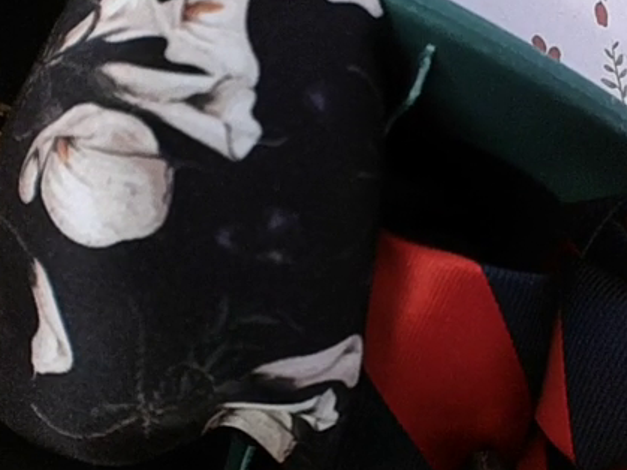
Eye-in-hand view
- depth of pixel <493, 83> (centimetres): 6.7
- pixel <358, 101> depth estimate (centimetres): 5.9
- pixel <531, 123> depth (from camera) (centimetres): 7.3
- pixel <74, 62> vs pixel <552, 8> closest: pixel <74, 62>
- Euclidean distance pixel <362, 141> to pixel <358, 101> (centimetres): 0.5
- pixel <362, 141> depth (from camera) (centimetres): 6.0
